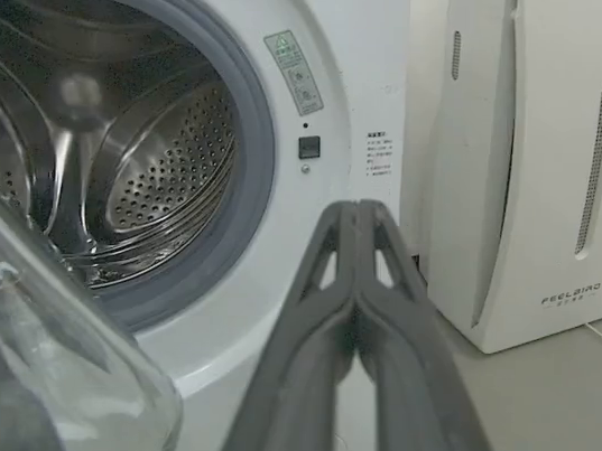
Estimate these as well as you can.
Tell me if the tall white air purifier at pixel [552, 133] is beyond 1000 mm from the camera. (Y/N) -> N
Tell me how far into the scene pixel [295, 64] sits, measured from the camera. -> 494 mm
Find the real distance, not the image one, between pixel [124, 175] and the tall white air purifier at pixel [552, 133]. -> 657 mm
Give the depth of pixel [508, 377] relative to the camera. -> 939 mm
Distance of pixel [509, 285] from the lens? -> 920 mm
Quick one: pixel [321, 149] or pixel [151, 177], which is farther out from the camera? -> Pixel [151, 177]
i need the depth for pixel [124, 175] -> 854 mm
